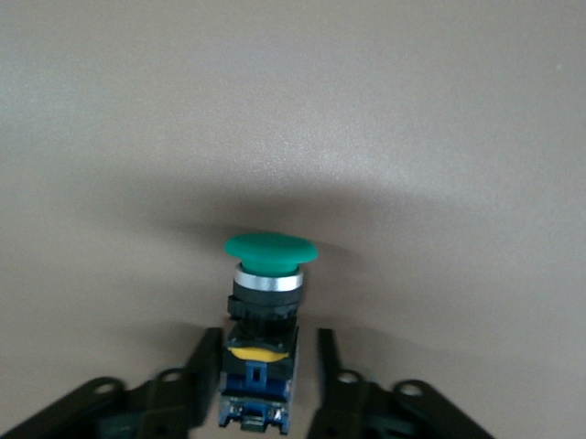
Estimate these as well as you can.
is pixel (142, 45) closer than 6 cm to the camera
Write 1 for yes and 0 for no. 0
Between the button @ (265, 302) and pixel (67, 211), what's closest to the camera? The button @ (265, 302).
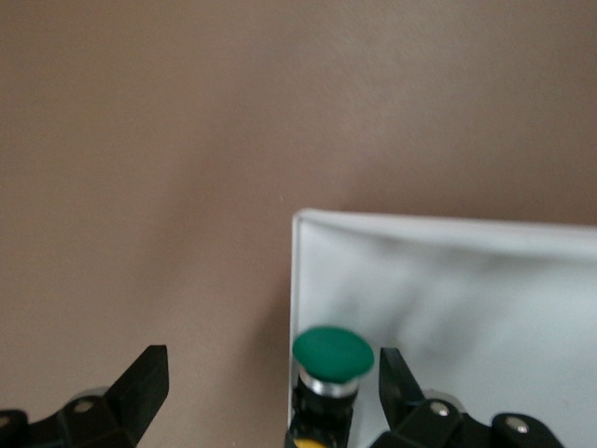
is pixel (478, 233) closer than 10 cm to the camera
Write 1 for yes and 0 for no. 0
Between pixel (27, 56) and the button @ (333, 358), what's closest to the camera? The button @ (333, 358).
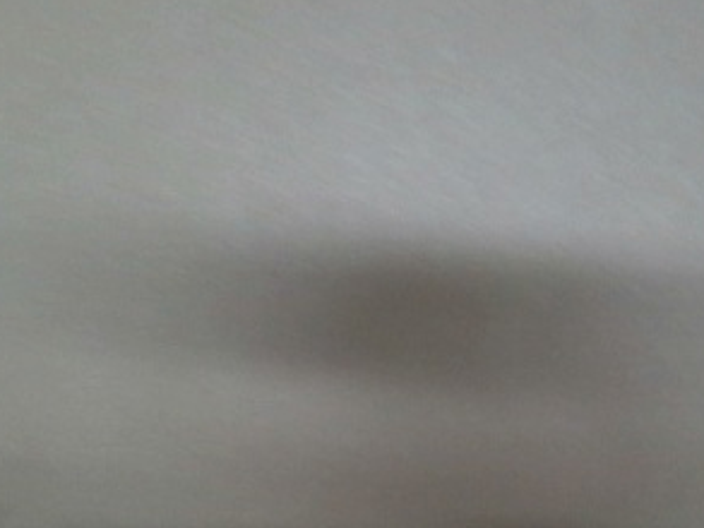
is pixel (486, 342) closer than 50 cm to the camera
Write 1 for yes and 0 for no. 1
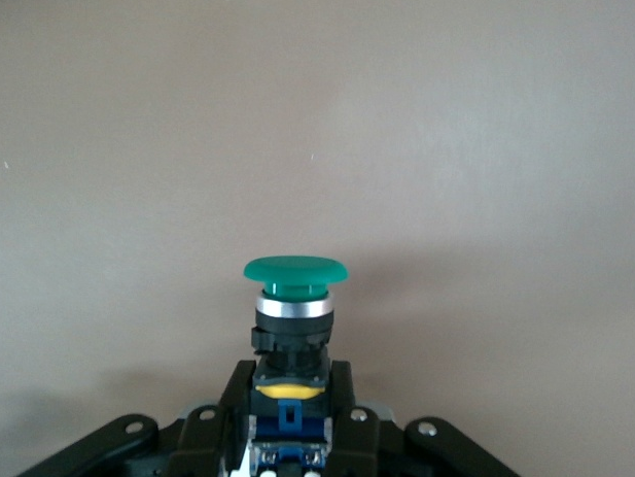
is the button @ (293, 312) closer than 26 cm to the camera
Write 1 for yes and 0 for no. 1
